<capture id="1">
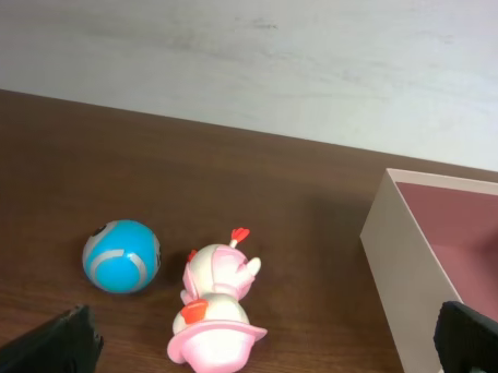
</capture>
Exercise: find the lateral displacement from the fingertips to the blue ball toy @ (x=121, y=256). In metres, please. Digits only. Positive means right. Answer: -0.111
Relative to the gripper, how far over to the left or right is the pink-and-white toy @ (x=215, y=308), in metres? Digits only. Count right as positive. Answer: -0.037
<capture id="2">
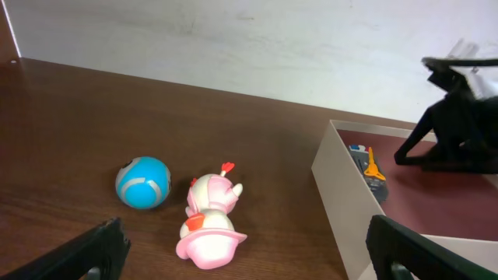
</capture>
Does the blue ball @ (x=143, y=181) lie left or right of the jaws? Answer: left
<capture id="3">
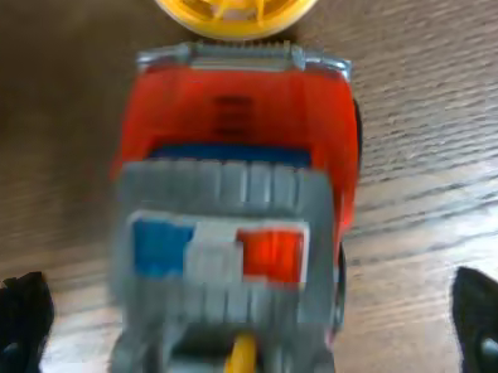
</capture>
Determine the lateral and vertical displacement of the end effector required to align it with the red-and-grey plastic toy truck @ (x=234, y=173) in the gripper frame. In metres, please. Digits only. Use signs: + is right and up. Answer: -0.001, +0.037
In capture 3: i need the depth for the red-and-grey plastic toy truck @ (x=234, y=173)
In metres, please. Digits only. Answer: 0.071
